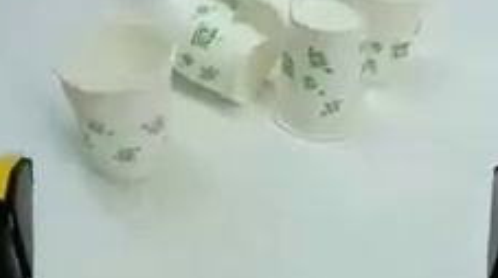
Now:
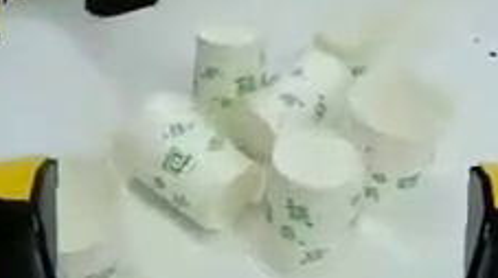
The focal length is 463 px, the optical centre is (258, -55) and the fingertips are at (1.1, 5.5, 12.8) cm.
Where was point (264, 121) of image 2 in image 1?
[272, 7]
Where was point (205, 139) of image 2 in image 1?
[227, 16]
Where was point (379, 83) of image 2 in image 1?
out of view
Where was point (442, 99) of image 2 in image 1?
out of view
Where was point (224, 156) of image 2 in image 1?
[245, 30]
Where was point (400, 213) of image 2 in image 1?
[398, 85]
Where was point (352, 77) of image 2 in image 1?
out of view
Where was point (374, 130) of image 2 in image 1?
out of view
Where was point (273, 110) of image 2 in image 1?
out of view
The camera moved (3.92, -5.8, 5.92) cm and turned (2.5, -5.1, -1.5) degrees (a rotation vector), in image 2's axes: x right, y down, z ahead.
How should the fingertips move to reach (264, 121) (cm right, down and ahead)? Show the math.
Same point in image 1: (272, 7)
Lens distortion: too large to triangulate
Depth ≈ 31.4 cm
Right of the camera ≈ 0.4 cm
Down from the camera ≈ 12.6 cm
Offset = (right, down, depth) − fingertips = (0.4, 12.6, 31.4) − (1.1, 5.5, 12.8) = (-0.7, 7.1, 18.6) cm
Would the fingertips close on that exact spot? no
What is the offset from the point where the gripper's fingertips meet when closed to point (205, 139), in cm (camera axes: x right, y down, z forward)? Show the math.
Same point in image 1: (227, 16)
Lens distortion: too large to triangulate
Depth ≈ 27.8 cm
Right of the camera ≈ -3.4 cm
Down from the camera ≈ 12.5 cm
Offset = (right, down, depth) − fingertips = (-3.4, 12.5, 27.8) − (1.1, 5.5, 12.8) = (-4.5, 7.0, 15.0) cm
Would the fingertips close on that exact spot? no
